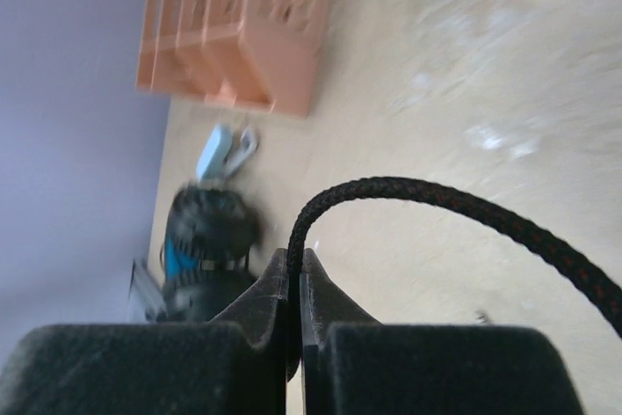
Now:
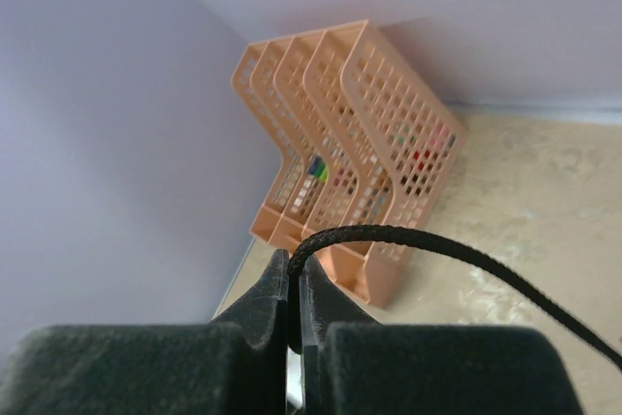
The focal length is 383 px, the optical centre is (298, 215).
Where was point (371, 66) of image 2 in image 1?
out of view
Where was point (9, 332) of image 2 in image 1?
out of view
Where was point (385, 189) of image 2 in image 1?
out of view
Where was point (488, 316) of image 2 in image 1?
[454, 44]
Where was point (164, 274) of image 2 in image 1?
[67, 181]
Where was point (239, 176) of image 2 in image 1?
[119, 28]
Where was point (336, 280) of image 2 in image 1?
[236, 99]
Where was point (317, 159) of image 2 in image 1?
out of view
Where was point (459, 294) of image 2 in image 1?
[403, 33]
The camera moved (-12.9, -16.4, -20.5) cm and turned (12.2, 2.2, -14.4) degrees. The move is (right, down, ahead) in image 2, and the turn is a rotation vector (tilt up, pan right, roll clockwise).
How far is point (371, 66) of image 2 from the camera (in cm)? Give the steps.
In image 1: out of view, so can't triangulate
Estimated depth ≈ 47.4 cm
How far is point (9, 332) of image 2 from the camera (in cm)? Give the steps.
In image 1: out of view, so can't triangulate
Estimated depth ≈ 75.6 cm
